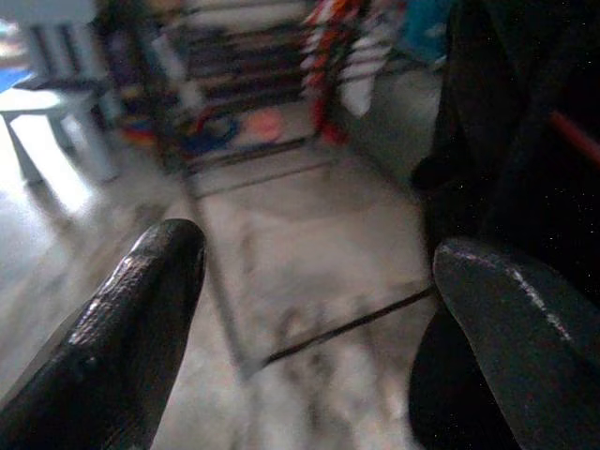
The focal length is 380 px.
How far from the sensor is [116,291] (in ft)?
0.214

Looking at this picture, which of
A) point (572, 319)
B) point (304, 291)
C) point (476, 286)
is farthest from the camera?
point (304, 291)

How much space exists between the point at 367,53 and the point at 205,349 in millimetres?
773

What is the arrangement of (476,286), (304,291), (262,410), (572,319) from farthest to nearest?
1. (304,291)
2. (262,410)
3. (476,286)
4. (572,319)

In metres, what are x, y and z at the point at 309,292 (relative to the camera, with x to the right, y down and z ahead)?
(0.017, 0.162, 0.888)

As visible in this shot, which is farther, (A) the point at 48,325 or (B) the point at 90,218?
(B) the point at 90,218

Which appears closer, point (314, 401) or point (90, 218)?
point (314, 401)

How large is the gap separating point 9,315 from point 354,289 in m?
0.773

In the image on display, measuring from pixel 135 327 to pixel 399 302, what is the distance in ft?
2.755

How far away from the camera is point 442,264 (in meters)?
0.099

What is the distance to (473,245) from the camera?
0.288 feet

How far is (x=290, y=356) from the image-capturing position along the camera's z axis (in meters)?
0.778

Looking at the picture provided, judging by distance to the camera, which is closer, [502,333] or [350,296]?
[502,333]

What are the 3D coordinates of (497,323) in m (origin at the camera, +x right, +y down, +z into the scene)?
(0.039, 0.020, 0.075)

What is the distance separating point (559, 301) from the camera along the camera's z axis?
65 mm

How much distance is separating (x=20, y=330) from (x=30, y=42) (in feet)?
2.726

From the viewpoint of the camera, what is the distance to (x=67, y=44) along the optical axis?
3.677ft

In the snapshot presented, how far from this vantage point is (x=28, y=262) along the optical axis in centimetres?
94.2

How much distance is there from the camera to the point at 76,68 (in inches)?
45.78

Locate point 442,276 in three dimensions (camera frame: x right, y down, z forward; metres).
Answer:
(0.036, 0.014, 0.099)

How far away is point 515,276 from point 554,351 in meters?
0.015

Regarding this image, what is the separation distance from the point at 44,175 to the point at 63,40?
0.411m

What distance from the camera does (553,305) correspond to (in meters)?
0.064
